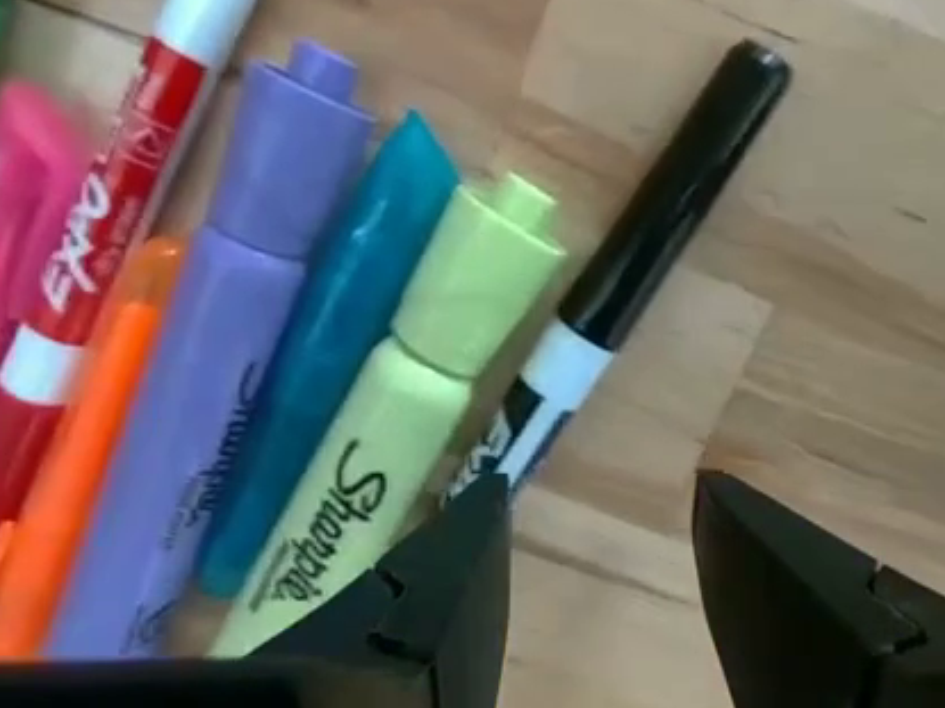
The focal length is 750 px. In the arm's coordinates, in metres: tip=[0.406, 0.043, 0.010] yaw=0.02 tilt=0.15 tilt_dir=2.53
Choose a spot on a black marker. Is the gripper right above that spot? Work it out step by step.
Black marker: pixel (613, 290)
Spot straight below the gripper: (615, 463)
Error right in the image ≈ 0.000 m
Error up in the image ≈ 0.030 m
Image right, in the arm's axes = (cos(yaw), sin(yaw)) = (cos(0.02), sin(0.02)) = (1.000, 0.020)
Image up, in the arm's axes = (-sin(yaw), cos(yaw)) = (-0.020, 1.000)
Move = error right × image right + error up × image up = 0.000 × (1.000, 0.020) + 0.030 × (-0.020, 1.000) = (-0.001, 0.030) m
New position = tip + move = (0.406, 0.043) + (-0.001, 0.030) = (0.405, 0.073) m
Length of the move = √((-0.001)² + 0.030²) = 0.030 m
Lined up (within 0.02 m)? 0.030 ≥ 0.02, so no
